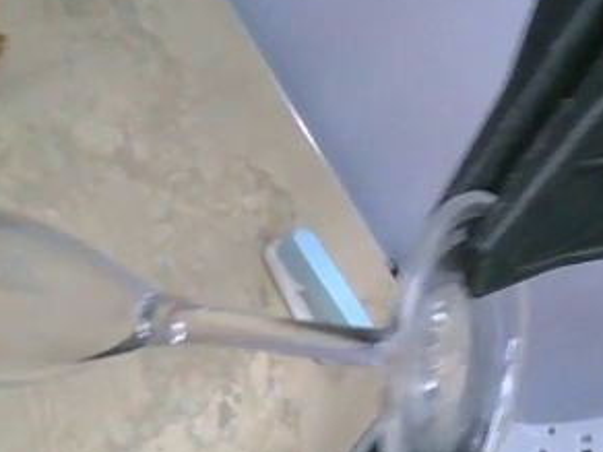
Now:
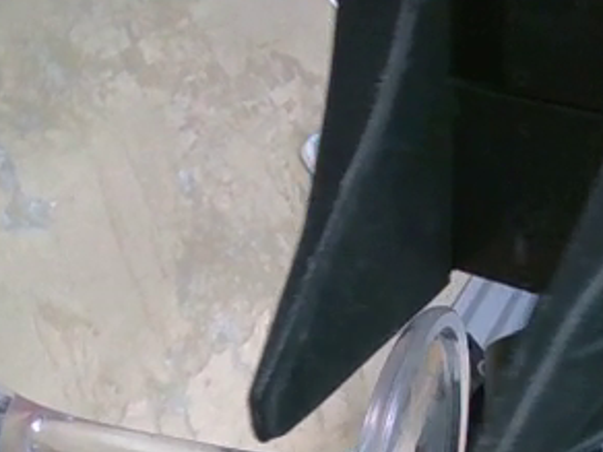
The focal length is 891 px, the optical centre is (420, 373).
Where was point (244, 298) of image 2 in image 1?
[200, 375]
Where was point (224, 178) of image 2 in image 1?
[193, 268]
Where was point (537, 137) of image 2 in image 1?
moved
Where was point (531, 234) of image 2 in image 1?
moved
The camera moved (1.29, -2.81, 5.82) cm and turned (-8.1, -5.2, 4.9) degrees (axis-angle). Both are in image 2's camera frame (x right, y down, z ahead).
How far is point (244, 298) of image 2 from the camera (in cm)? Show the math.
Match in image 1: (200, 375)
Lens distortion: small
Without the rotation = (200, 375) rotated by (8.1, 5.2, -4.9) degrees = (278, 265)
Parallax in x = 278 - 244 = 34 px
Pixels from centre = 278 - 420 = -142 px
Depth = (focal length · move right - pixels from centre · move ahead) / parallax = (891 · 1.29 - (-142) · 5.82) / 34 = (1149.39 - (-826.44)) / 34 = 1975.83 / 34 = 58.1 cm
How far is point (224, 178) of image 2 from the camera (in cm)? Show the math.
Match in image 1: (193, 268)
Lens distortion: small
Without the rotation = (193, 268) rotated by (8.1, 5.2, -4.9) degrees = (259, 157)
Parallax in x = 259 - 224 = 35 px
Pixels from centre = 259 - 420 = -161 px
Depth = (focal length · move right - pixels from centre · move ahead) / parallax = (891 · 1.29 - (-161) · 5.82) / 35 = (1149.39 - (-937.02)) / 35 = 2086.41 / 35 = 59.6 cm
